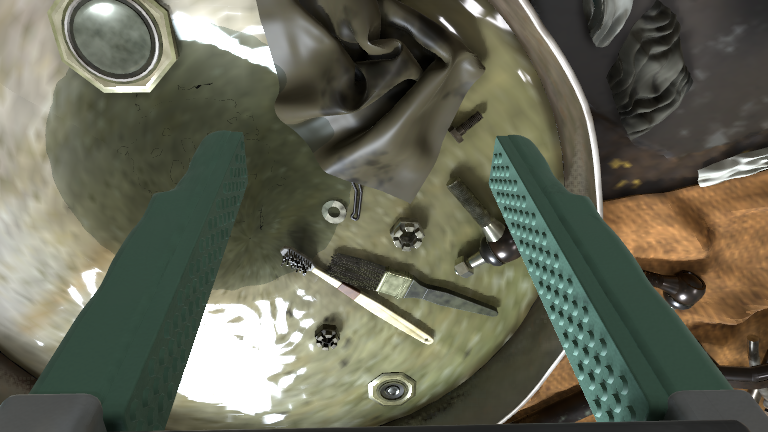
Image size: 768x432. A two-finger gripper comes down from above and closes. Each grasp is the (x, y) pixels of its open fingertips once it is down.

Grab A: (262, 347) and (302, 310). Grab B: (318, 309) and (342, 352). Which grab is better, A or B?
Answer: B

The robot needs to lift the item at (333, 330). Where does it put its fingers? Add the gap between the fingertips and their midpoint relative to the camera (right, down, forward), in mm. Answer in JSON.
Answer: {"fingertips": [[304, 331], [350, 333]], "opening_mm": 46, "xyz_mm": [-56, 115, 548]}

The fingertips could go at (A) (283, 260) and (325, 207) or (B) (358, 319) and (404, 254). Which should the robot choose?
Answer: B

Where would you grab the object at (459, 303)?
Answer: [[367, 320], [407, 260]]

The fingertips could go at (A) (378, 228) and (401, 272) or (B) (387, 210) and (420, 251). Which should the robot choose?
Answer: B

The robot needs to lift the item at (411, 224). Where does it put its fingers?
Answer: [[378, 234], [433, 226]]

